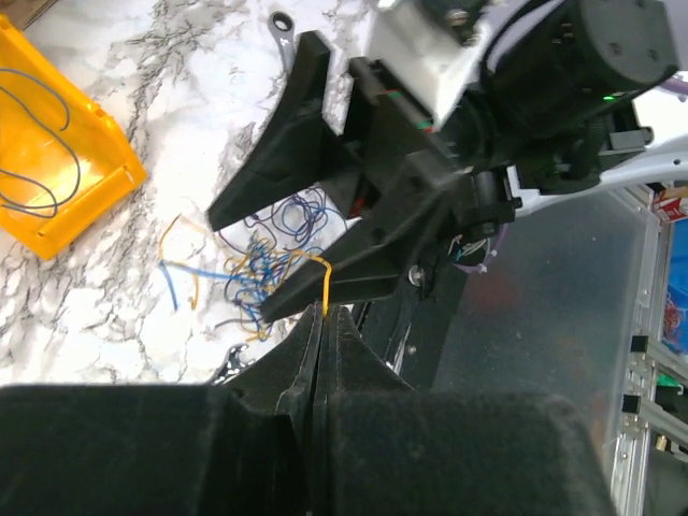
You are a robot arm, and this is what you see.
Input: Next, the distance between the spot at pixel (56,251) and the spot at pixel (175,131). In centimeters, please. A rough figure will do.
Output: 18 centimeters or so.
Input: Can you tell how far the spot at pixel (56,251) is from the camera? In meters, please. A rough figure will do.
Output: 0.37 meters or so.
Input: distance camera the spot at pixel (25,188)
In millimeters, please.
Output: Around 385 millimeters.
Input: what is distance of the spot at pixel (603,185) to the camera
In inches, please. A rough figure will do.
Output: I'd estimate 16 inches.
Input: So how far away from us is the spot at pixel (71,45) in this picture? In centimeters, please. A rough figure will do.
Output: Close to 43 centimeters.
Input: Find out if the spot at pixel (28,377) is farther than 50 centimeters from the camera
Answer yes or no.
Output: no
